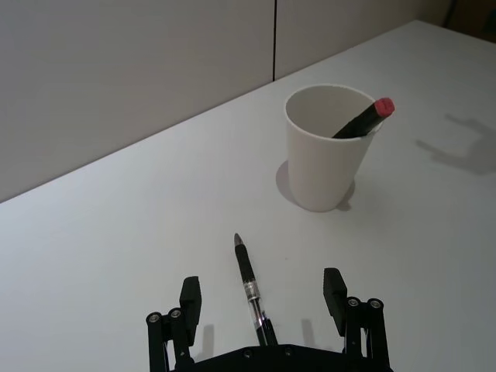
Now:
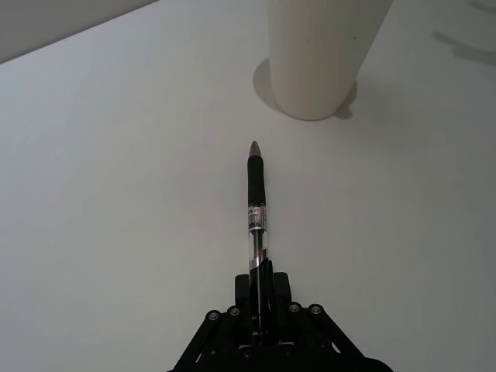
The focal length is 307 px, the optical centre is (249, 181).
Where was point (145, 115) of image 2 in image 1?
[196, 202]
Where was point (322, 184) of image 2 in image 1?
[324, 262]
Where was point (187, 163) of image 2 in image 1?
[226, 242]
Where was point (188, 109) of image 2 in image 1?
[227, 199]
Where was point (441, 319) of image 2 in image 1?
out of view
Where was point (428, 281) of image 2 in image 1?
[402, 344]
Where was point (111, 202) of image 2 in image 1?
[172, 268]
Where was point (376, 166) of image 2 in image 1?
[366, 250]
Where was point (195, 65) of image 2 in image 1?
[233, 163]
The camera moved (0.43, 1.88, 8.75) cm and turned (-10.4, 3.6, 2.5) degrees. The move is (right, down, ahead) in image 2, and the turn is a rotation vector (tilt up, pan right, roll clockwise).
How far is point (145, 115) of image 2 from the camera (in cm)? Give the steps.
Same point in image 1: (196, 202)
Lens distortion: small
Corrected for the turn = (196, 202) rotated by (10.4, -3.6, -2.5) degrees = (175, 149)
Parallax in y = 149 - 115 = 34 px
Pixels from centre = 149 - 181 = -32 px
Depth = (focal length * move down - pixels from centre * move ahead) / parallax = (307 * 1.88 - (-32) * 8.75) / 34 = (577.16 - (-280)) / 34 = 857.16 / 34 = 25.2 cm
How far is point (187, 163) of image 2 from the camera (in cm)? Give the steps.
Same point in image 1: (226, 242)
Lens distortion: small
Corrected for the turn = (226, 242) rotated by (10.4, -3.6, -2.5) degrees = (209, 187)
Parallax in y = 187 - 163 = 24 px
Pixels from centre = 187 - 181 = 6 px
Depth = (focal length * move down - pixels from centre * move ahead) / parallax = (307 * 1.88 - 6 * 8.75) / 24 = (577.16 - 52.5) / 24 = 524.66 / 24 = 21.9 cm
